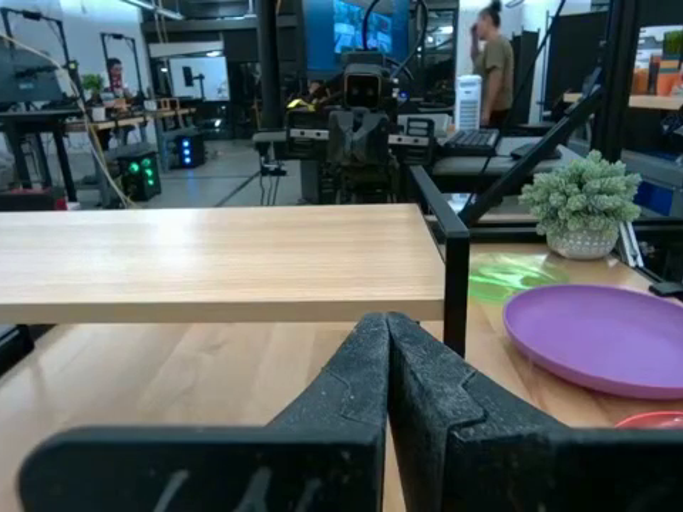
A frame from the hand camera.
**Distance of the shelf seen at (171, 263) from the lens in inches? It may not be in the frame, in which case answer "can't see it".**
10.7 inches

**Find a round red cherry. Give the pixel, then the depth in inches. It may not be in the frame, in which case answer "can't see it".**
can't see it

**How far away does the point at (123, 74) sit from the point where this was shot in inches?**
168.1 inches

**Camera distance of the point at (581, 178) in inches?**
24.4 inches

